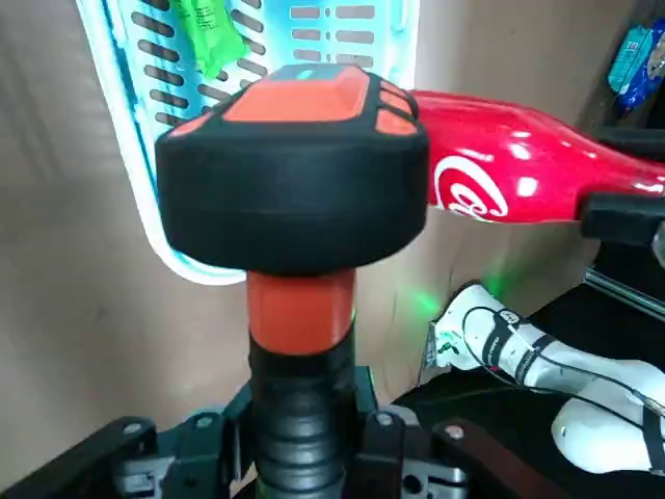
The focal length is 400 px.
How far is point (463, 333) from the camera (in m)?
0.867
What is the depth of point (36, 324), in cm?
42.9
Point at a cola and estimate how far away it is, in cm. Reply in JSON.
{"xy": [508, 176], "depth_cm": 13.2}
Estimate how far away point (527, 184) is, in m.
0.132
